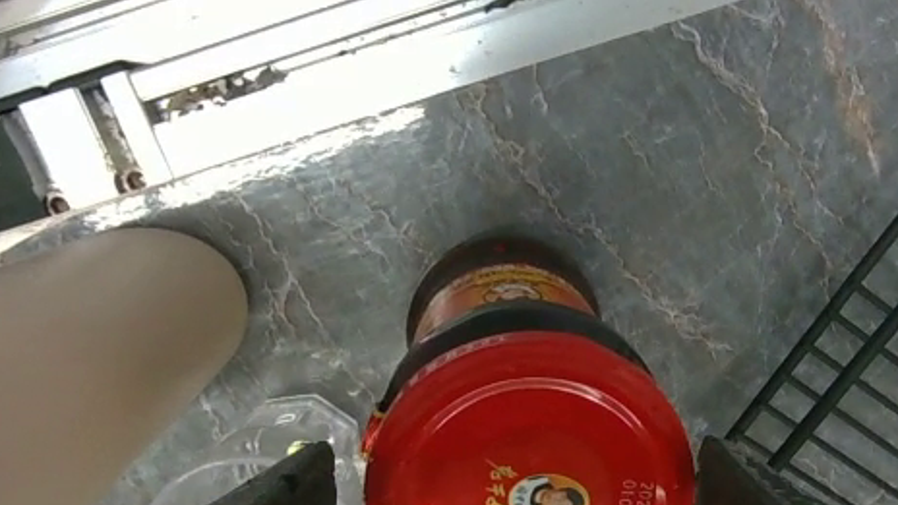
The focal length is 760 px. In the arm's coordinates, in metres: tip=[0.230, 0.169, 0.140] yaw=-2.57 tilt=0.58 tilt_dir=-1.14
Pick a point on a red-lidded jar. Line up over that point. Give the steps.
Red-lidded jar: at (527, 445)
Going straight down, the gripper lands at: (512, 464)
Gap right in the picture ≈ 0.003 m
Gap up in the picture ≈ 0.004 m
Picture right, in the arm's axes = (cos(yaw), sin(yaw)) = (cos(-2.57), sin(-2.57)) = (-0.841, -0.541)
Picture up, in the arm's axes = (-sin(yaw), cos(yaw)) = (0.541, -0.841)
Move = gap right × picture right + gap up × picture up = 0.003 × (-0.841, -0.541) + 0.004 × (0.541, -0.841) = (0.000, -0.005) m
Target = tip + move = (0.230, 0.169) + (0.000, -0.005) = (0.230, 0.164) m
Length of the move = √(0.000² + (-0.005)²) = 0.005 m
Already lined up (within 0.02 m)? 0.005 < 0.02, so yes
